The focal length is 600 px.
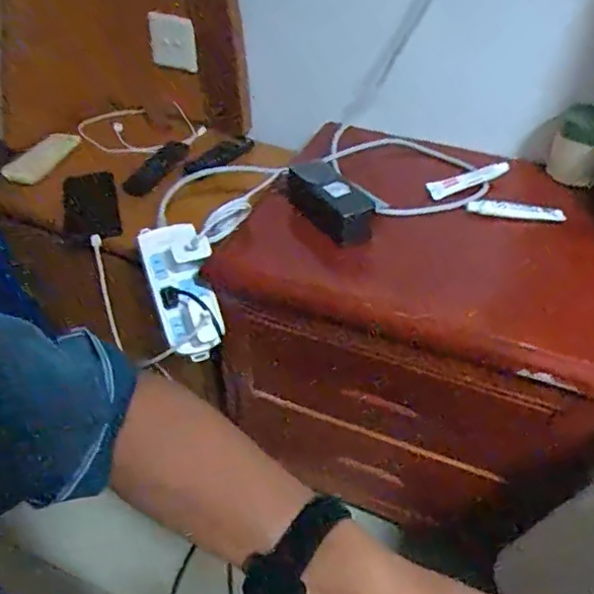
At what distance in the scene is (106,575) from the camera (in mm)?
755

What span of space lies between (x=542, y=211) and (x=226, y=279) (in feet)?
1.39

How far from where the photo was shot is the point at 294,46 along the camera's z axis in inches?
52.07

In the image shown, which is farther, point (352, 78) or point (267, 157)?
point (352, 78)

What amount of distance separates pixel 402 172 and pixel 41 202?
557mm

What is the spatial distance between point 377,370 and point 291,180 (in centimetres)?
27.9

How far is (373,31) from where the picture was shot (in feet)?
4.23

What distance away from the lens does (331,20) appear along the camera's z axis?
4.088 feet

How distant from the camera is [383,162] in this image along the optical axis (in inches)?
35.71

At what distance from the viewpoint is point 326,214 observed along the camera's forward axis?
76.0 centimetres

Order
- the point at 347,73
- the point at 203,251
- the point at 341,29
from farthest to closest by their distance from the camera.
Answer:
the point at 347,73 → the point at 341,29 → the point at 203,251

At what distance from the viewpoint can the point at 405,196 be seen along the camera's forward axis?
90.9cm

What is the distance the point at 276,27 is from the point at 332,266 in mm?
697

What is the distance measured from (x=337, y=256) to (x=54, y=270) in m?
0.41

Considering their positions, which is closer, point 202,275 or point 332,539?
point 332,539

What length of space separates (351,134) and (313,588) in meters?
0.71

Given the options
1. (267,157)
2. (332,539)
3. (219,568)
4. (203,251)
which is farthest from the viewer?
(267,157)

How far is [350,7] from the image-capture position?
1194 millimetres

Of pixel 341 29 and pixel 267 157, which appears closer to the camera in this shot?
pixel 267 157

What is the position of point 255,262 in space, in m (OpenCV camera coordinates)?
(-0.052, -0.044, 0.758)

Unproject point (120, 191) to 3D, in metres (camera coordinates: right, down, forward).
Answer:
(-0.277, -0.166, 0.944)

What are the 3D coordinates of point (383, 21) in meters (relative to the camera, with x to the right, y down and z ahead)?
(0.180, -0.572, 1.252)

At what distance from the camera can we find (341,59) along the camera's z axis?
4.670 feet
